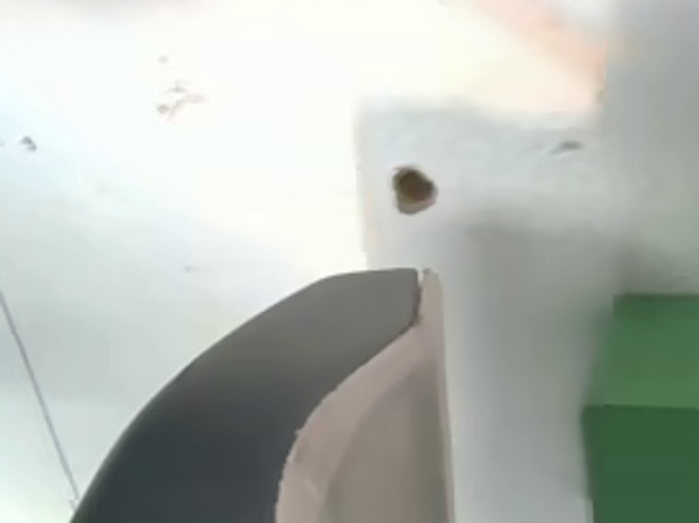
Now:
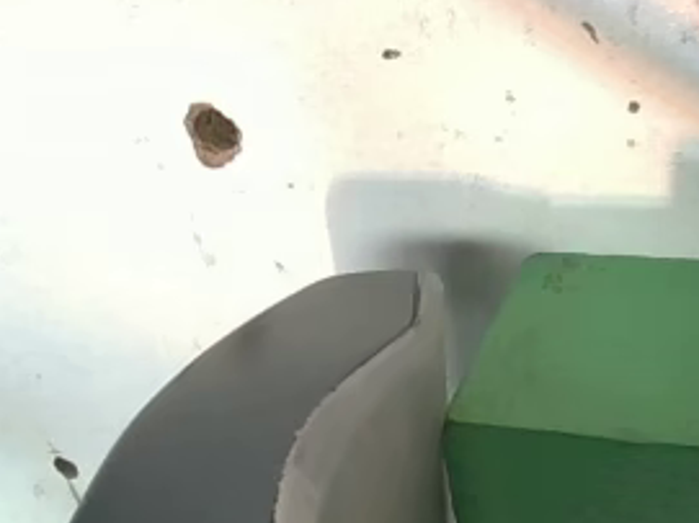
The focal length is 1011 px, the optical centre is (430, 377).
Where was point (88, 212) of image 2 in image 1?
[288, 240]
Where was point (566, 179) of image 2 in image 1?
[683, 245]
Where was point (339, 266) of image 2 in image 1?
[491, 297]
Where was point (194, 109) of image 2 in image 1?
[401, 170]
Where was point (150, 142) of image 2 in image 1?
[356, 192]
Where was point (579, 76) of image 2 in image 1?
out of view
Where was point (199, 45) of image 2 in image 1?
[416, 125]
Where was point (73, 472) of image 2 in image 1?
hidden
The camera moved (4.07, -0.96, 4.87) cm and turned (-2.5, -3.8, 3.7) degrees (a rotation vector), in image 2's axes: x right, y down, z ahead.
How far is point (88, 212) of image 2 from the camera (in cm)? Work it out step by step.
In image 1: (288, 240)
Lens distortion: small
Without the rotation = (288, 240) rotated by (2.5, 3.8, -3.7) degrees = (345, 203)
Disparity in x = 345 - 88 = 257 px
Pixels from centre = 345 - 430 = -85 px
Depth = (focal length × move right - pixels from centre × move ahead) / disparity = (1011 × 4.07 - (-85) × 4.87) / 257 = (4114.77 - (-413.95)) / 257 = 4528.72 / 257 = 17.6 cm
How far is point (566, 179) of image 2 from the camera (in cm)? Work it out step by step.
In image 1: (683, 245)
Lens distortion: small
Without the rotation = (683, 245) rotated by (2.5, 3.8, -3.7) degrees = (747, 178)
Disparity in x = 747 - 566 = 181 px
Pixels from centre = 747 - 430 = 317 px
Depth = (focal length × move right - pixels from centre × move ahead) / disparity = (1011 × 4.07 - 317 × 4.87) / 181 = (4114.77 - 1543.79) / 181 = 2570.98 / 181 = 14.2 cm
